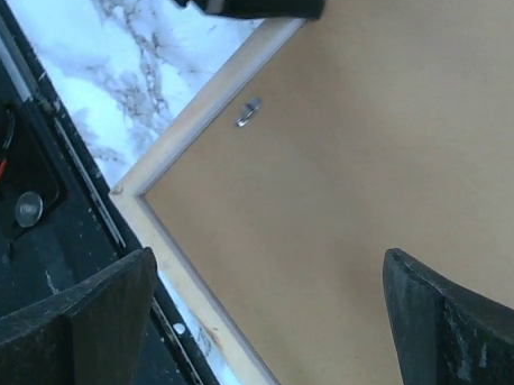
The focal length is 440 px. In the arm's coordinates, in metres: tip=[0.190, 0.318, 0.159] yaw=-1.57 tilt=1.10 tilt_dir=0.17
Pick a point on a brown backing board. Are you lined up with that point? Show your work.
Brown backing board: at (451, 120)
Going straight down, the gripper lands at: (338, 272)
Error right in the image ≈ 0.069 m
Error up in the image ≈ 0.080 m
Image right, in the arm's axes = (cos(yaw), sin(yaw)) = (cos(-1.57), sin(-1.57)) = (0.001, -1.000)
Image up, in the arm's axes = (-sin(yaw), cos(yaw)) = (1.000, 0.001)
Move = error right × image right + error up × image up = 0.069 × (0.001, -1.000) + 0.080 × (1.000, 0.001) = (0.080, -0.069) m
Goal = tip + move = (0.190, 0.318) + (0.080, -0.069) = (0.270, 0.249) m
Distance to move = √(0.080² + (-0.069)²) = 0.106 m
Lined up (within 0.02 m)? 0.106 ≥ 0.02, so no
